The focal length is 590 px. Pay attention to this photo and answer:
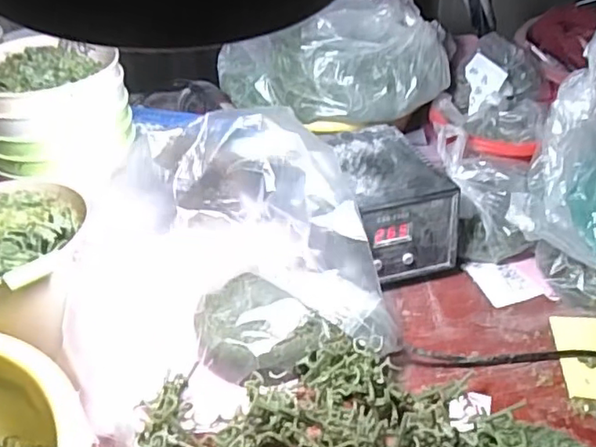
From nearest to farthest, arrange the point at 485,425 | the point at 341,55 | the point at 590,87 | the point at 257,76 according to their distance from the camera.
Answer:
the point at 485,425 → the point at 590,87 → the point at 341,55 → the point at 257,76

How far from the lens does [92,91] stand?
0.43m

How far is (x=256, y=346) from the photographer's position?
425 millimetres

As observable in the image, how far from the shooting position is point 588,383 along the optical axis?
0.42m

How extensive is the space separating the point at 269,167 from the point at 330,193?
0.176 ft

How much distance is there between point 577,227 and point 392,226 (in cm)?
14.2

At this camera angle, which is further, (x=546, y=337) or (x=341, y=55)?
(x=341, y=55)

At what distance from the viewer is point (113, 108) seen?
456 mm

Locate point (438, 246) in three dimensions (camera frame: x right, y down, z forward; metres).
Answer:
(0.118, 0.019, 0.493)

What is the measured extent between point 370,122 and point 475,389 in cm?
27.6

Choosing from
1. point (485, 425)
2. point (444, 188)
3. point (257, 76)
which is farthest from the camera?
point (257, 76)

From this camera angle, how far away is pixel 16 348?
361 mm

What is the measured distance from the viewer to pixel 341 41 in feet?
1.81

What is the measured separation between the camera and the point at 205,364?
434 millimetres

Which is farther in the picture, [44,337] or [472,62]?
[472,62]

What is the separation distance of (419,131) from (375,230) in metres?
0.25

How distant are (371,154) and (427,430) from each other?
244mm

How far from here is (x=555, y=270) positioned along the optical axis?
0.48 metres

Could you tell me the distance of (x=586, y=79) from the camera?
0.42m

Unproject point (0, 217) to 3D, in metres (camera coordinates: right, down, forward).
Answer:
(-0.196, -0.004, 0.397)

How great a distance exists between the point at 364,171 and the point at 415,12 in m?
0.20

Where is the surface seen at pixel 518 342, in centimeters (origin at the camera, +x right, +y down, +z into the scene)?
(17.2, 9.2, 45.5)
